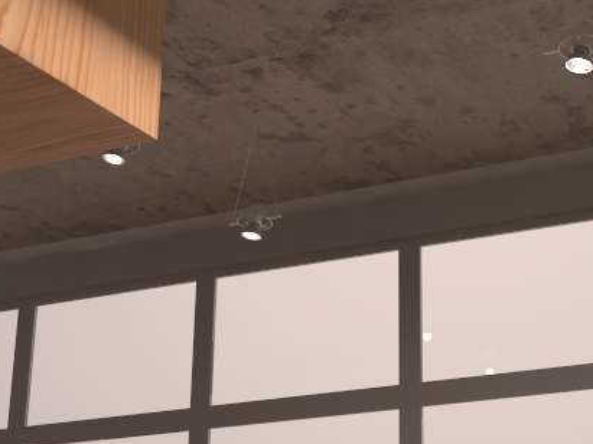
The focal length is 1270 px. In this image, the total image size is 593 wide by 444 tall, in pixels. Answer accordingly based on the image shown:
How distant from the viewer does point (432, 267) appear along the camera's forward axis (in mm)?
5314

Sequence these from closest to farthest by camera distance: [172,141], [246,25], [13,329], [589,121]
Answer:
[246,25], [589,121], [172,141], [13,329]

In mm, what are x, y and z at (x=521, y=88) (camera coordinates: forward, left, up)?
(4639, -826, 492)

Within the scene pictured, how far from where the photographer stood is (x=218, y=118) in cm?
499

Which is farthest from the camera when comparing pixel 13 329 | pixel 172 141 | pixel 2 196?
pixel 13 329

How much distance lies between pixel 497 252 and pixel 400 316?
490 millimetres

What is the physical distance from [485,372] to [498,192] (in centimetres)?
75

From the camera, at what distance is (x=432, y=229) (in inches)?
210

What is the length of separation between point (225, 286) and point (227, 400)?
53cm

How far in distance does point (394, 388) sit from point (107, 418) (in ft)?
4.74

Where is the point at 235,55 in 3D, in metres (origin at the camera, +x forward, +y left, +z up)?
(4.48, 0.20, 0.57)

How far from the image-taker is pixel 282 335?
18.3ft

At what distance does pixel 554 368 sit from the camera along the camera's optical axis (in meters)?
4.89

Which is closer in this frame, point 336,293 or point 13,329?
point 336,293

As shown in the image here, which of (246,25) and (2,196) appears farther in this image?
(2,196)

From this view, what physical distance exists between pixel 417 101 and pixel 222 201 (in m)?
1.36

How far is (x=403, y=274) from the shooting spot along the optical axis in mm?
5368

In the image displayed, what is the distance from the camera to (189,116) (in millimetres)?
4972

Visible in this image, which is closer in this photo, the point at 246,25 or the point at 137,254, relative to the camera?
the point at 246,25

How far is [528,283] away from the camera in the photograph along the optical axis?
200 inches

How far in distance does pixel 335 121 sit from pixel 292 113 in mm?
179

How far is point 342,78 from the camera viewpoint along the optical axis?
4.62 m

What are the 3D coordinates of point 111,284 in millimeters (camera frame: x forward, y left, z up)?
(6140, 859, -298)
